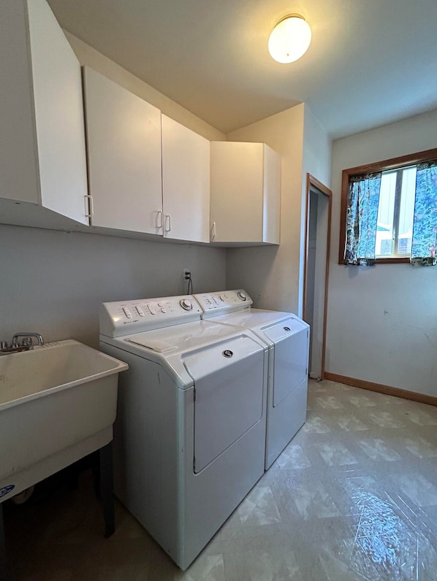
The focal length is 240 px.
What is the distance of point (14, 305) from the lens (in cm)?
131

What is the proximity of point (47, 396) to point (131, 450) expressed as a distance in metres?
0.61

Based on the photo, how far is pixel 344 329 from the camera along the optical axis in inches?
110

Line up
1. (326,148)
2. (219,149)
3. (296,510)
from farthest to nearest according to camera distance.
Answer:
(326,148) → (219,149) → (296,510)

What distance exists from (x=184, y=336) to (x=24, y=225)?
1.05m

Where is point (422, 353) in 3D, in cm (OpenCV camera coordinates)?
(199, 62, 238)

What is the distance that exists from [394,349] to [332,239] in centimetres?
133

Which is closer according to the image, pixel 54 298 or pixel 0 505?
pixel 0 505

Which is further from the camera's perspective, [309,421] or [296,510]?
[309,421]

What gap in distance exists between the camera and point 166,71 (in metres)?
1.74

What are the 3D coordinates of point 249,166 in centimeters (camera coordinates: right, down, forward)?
(25, -100, 202)

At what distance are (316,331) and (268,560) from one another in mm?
2194

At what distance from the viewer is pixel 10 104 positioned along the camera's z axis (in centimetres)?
81

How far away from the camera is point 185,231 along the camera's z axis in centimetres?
181

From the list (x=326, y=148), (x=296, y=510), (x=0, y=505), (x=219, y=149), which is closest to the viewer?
(x=0, y=505)

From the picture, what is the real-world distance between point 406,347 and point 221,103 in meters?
2.88

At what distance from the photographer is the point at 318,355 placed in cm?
290

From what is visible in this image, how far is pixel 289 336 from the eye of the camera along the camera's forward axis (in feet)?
5.59

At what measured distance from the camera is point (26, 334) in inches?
49.6

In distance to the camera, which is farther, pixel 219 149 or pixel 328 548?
pixel 219 149

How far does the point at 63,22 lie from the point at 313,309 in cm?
308

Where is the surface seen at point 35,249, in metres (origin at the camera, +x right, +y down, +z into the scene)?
(-1.03, -0.23, 1.37)

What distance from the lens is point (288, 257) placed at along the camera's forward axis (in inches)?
88.2
